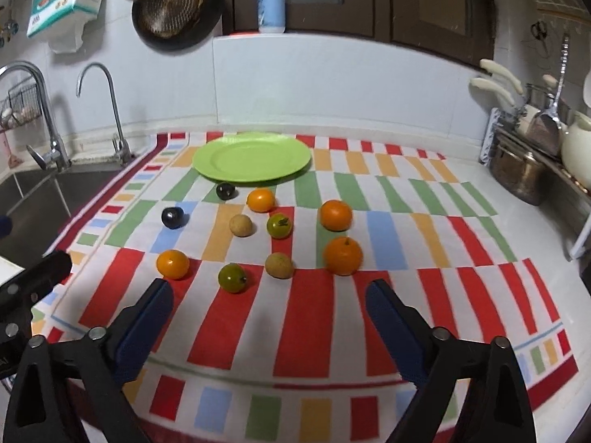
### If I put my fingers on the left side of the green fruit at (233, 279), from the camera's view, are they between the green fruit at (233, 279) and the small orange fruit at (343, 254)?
no

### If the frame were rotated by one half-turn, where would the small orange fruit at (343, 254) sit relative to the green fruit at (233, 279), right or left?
left

